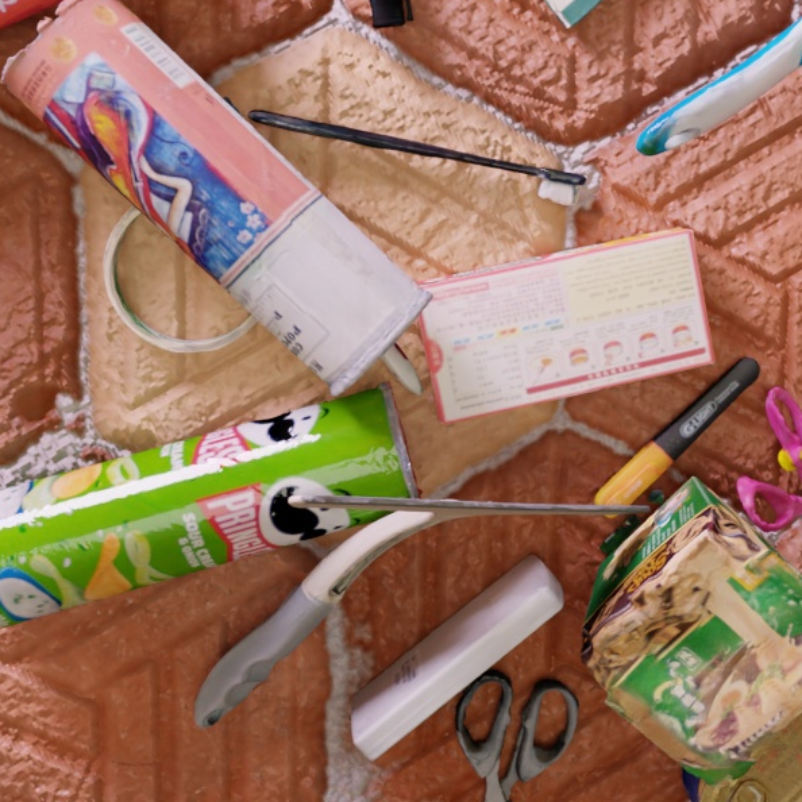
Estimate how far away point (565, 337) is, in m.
0.66
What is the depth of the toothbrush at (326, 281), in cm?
65.5
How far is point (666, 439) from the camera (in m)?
0.70
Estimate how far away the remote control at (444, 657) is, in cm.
67.7
